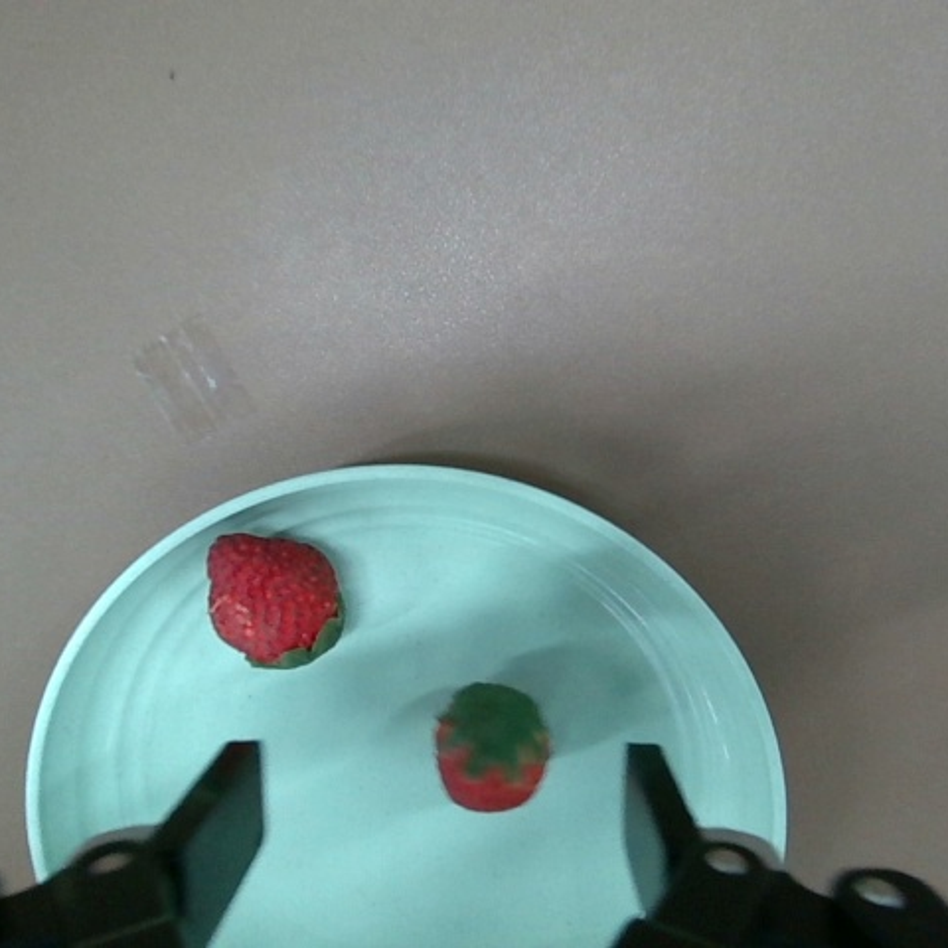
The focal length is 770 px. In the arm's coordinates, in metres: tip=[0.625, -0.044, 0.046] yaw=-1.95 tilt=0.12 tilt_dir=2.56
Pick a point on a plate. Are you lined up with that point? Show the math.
Plate: at (478, 577)
Going straight down, the gripper lands at: (459, 669)
Gap right in the picture ≈ 0.006 m
Gap up in the picture ≈ 0.027 m
Picture right, in the arm's axes = (cos(yaw), sin(yaw)) = (cos(-1.95), sin(-1.95)) = (-0.370, -0.929)
Picture up, in the arm's axes = (-sin(yaw), cos(yaw)) = (0.929, -0.370)
Move = gap right · picture right + gap up · picture up = 0.006 · (-0.370, -0.929) + 0.027 · (0.929, -0.370) = (0.023, -0.016) m
New position = tip + move = (0.625, -0.044) + (0.023, -0.016) = (0.648, -0.060) m
Length of the move = √(0.023² + (-0.016)²) = 0.028 m
Lined up (within 0.02 m)? 0.028 ≥ 0.02, so no
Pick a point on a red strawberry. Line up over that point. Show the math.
Red strawberry: at (277, 611)
Going straight down, the gripper lands at: (459, 669)
Gap right in the picture ≈ -0.040 m
Gap up in the picture ≈ 0.028 m
Picture right, in the arm's axes = (cos(yaw), sin(yaw)) = (cos(-1.95), sin(-1.95)) = (-0.370, -0.929)
Picture up, in the arm's axes = (-sin(yaw), cos(yaw)) = (0.929, -0.370)
Move = gap right · picture right + gap up · picture up = -0.040 · (-0.370, -0.929) + 0.028 · (0.929, -0.370) = (0.041, 0.027) m
New position = tip + move = (0.625, -0.044) + (0.041, 0.027) = (0.666, -0.017) m
Length of the move = √(0.041² + 0.027²) = 0.049 m
Lined up before moving (within 0.02 m)? 0.049 ≥ 0.02, so no
